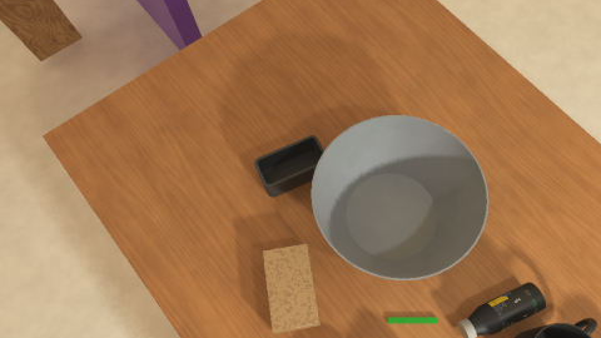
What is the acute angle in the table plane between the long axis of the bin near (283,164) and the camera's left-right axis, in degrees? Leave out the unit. 24
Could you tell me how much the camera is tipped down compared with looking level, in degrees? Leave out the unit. 65
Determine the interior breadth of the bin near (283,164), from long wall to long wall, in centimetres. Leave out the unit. 4.7
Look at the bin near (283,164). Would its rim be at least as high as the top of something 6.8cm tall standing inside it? No
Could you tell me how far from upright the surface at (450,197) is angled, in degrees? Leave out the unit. 30
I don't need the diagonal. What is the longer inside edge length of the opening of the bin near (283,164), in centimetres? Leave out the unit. 10.2
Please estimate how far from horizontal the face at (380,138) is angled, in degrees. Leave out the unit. 65
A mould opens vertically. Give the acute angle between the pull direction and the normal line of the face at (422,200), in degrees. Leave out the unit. 0
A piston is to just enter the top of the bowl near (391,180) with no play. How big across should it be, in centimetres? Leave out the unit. 24.7
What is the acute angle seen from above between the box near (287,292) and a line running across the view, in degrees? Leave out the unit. 82
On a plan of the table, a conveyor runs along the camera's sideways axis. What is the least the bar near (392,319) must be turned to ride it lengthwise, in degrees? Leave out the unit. 2
